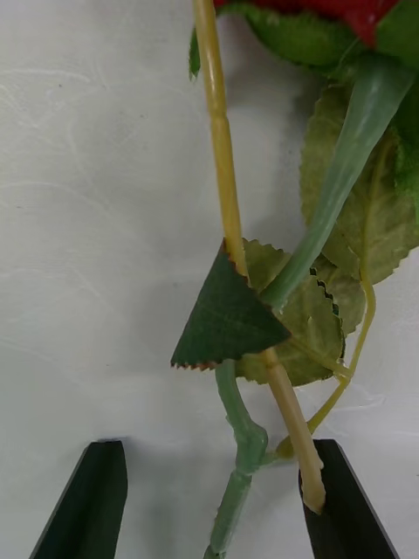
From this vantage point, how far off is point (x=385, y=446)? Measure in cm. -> Approx. 11.2 cm
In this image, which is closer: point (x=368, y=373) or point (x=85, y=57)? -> Point (x=85, y=57)
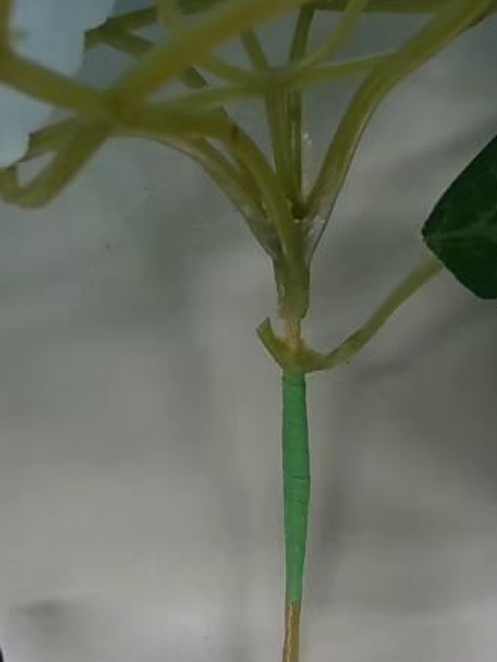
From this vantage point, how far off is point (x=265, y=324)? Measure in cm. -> Approx. 10.1 cm
